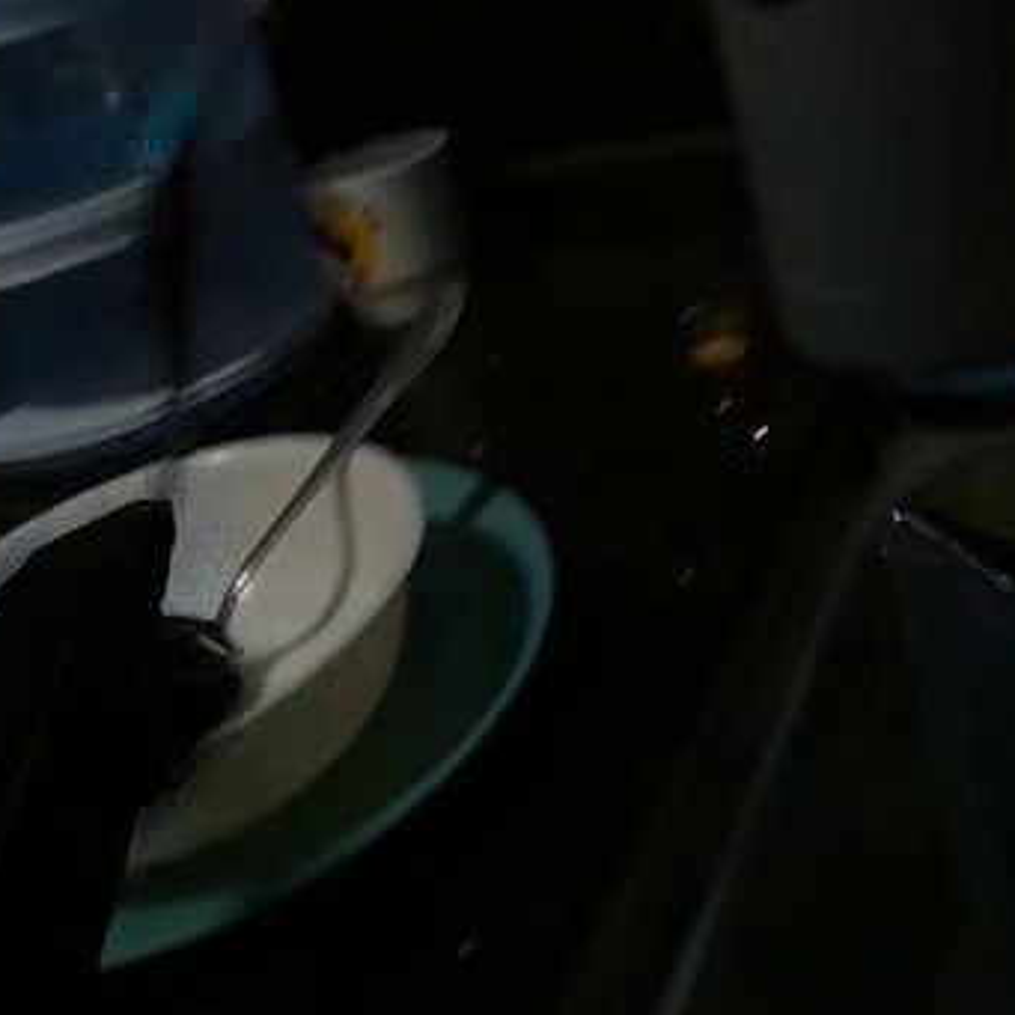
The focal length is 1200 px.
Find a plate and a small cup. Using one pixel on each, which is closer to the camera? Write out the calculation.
Plate: pixel (483, 572), depth ≈ 34.6 cm
Small cup: pixel (385, 200), depth ≈ 59.4 cm
Depths: 34.6 < 59.4
Closer to the camera: plate
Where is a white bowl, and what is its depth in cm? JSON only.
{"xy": [260, 751], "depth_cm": 26.1}
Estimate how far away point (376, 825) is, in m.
0.26
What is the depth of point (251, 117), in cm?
60.1
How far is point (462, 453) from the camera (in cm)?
45.6
